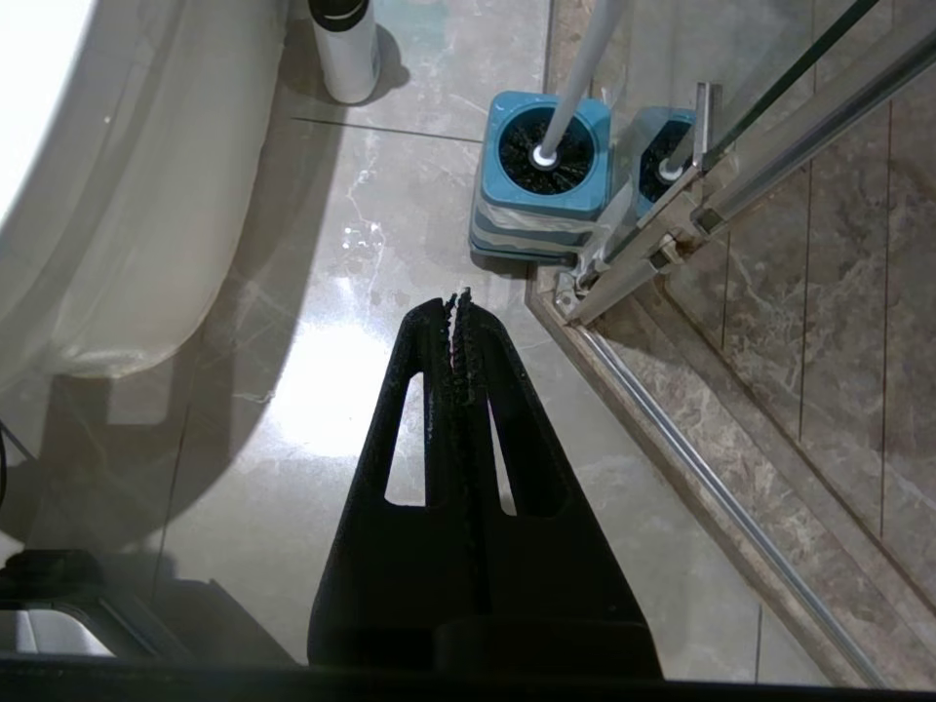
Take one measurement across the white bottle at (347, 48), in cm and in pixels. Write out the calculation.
Actual size ~ 6.0 cm
Edge pixels: (319, 54), (377, 43)
Apparent size = sqrt((377 - 319)**2 + (54 - 43)**2) = 59 px
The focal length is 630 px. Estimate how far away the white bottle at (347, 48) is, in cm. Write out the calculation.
Depth = focal length * actual size / apparent size = 630 * 6.0 / 59 = 64.1 cm
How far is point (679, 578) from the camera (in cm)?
61.8
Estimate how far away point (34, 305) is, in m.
0.33
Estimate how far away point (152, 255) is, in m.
0.54
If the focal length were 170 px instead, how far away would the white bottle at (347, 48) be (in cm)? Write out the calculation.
Depth = focal length * actual size / apparent size = 170 * 6.0 / 59 = 17.3 cm
